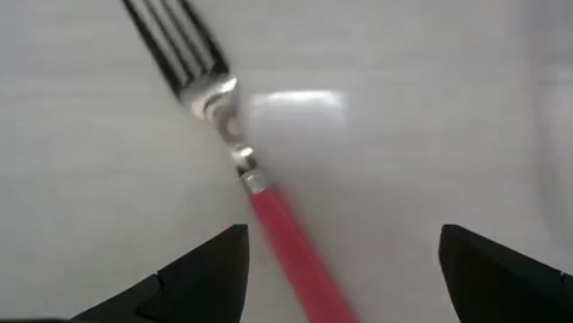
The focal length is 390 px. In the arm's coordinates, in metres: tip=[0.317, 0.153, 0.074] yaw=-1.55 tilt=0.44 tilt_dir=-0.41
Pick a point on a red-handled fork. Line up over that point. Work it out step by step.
Red-handled fork: at (283, 206)
Spot straight below the gripper: (299, 223)
Gap right in the picture ≈ -0.008 m
Gap up in the picture ≈ 0.009 m
Picture right, in the arm's axes = (cos(yaw), sin(yaw)) = (cos(-1.55), sin(-1.55)) = (0.021, -1.000)
Picture up, in the arm's axes = (-sin(yaw), cos(yaw)) = (1.000, 0.021)
Move = gap right · picture right + gap up · picture up = -0.008 · (0.021, -1.000) + 0.009 · (1.000, 0.021) = (0.009, 0.008) m
New position = tip + move = (0.317, 0.153) + (0.009, 0.008) = (0.326, 0.161) m
Distance to move = √(0.009² + 0.008²) = 0.012 m
Lined up before the move (within 0.02 m)? 0.012 < 0.02, so yes
